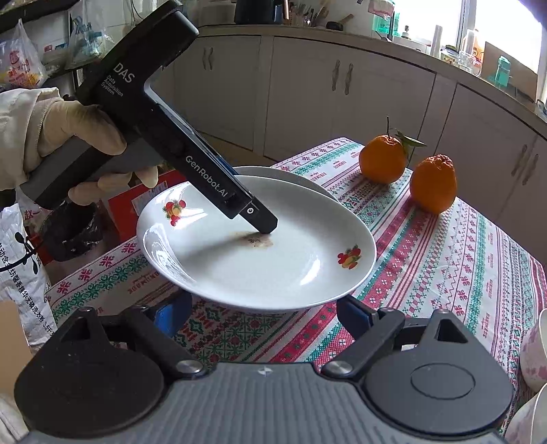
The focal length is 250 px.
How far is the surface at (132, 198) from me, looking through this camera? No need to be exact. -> 0.70m
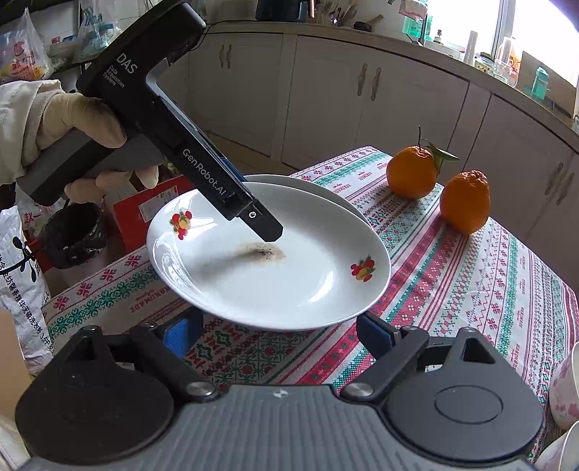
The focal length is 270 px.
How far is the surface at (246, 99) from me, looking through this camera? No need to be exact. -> 1.30m
